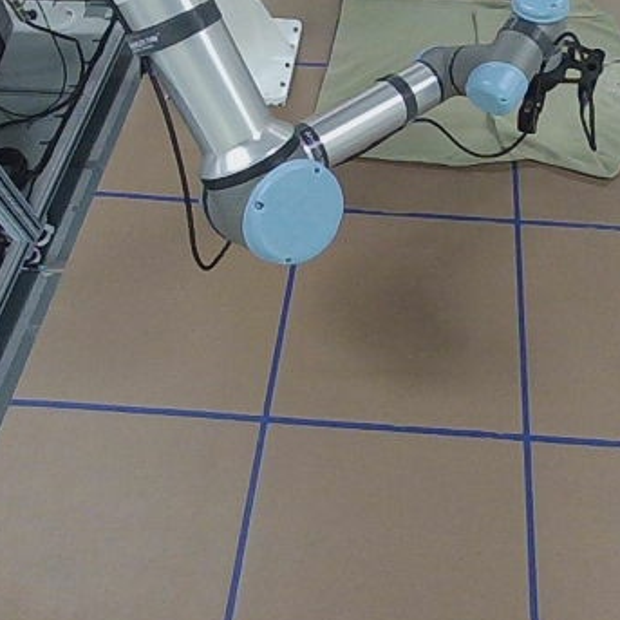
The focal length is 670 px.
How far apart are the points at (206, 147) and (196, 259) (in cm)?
53.4
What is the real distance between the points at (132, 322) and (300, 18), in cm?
81.5
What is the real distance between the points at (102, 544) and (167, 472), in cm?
12.0
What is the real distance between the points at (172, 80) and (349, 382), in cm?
57.7
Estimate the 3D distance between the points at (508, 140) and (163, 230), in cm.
68.3
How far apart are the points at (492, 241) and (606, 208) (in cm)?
23.2
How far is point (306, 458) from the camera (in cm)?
98.5
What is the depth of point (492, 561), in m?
0.91
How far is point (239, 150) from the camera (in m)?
0.68
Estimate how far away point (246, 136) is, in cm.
68.4
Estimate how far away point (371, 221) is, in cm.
122.9
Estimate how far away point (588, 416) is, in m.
1.02
